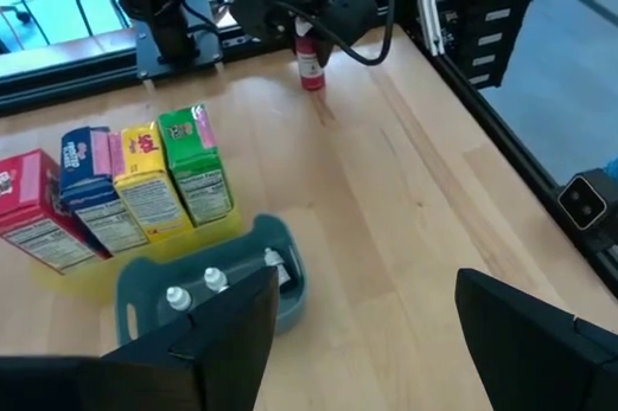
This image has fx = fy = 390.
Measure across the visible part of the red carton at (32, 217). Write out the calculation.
True size ≈ 10.5 cm
Edge pixels: (0, 160), (63, 270)
Size in the image = √((63 - 0)² + (270 - 160)²) = 127 px
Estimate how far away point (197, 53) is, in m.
0.574
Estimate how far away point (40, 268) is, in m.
0.335
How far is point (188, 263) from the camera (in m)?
0.364
